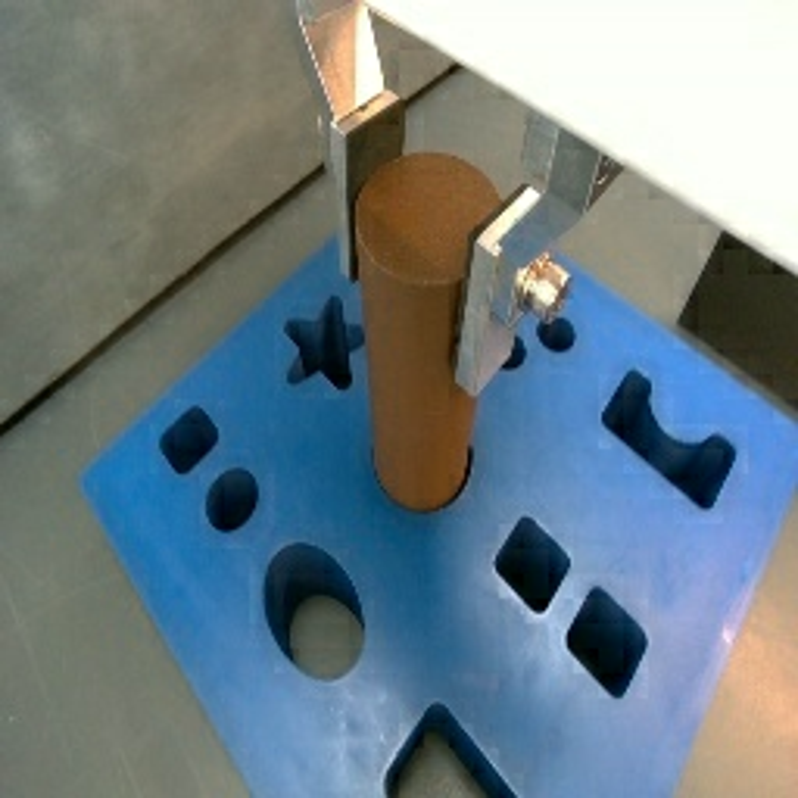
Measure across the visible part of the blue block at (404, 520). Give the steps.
Real size ≈ 27.8 cm
Opposite edges: (101, 520), (780, 520)
Size in the image = 780 − 101 = 679 px
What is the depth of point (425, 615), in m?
0.182
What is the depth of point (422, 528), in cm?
19.7
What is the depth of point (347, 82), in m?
0.132
